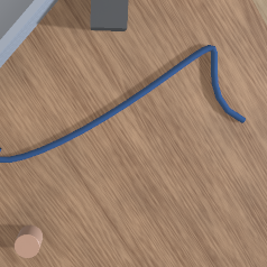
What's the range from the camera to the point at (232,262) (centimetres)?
38.9 cm.
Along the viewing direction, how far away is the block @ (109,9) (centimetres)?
29.8 cm.
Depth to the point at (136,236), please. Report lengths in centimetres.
37.4 cm.
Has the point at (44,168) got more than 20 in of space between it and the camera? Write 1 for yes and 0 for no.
0
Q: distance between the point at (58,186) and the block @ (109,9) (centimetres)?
17.5 cm.
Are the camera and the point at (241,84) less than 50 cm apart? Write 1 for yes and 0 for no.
1
